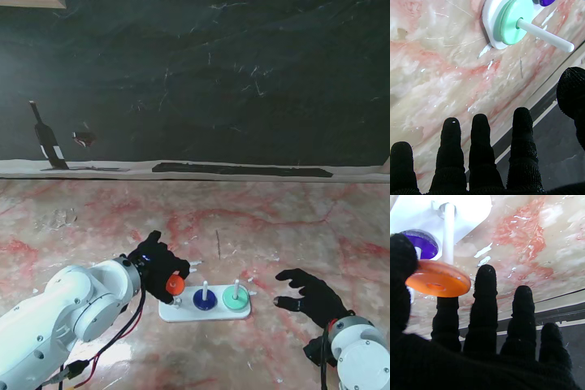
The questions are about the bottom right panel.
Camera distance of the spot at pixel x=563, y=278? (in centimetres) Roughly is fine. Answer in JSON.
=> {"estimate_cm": 40}
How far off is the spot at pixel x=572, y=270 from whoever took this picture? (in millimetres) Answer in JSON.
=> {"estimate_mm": 361}
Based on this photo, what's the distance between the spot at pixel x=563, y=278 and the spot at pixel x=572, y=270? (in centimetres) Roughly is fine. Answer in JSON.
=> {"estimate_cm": 4}
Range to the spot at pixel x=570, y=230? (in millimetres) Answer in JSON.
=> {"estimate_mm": 239}
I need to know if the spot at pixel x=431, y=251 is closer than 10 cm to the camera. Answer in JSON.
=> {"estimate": false}
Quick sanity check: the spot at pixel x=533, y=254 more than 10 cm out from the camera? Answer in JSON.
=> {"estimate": true}
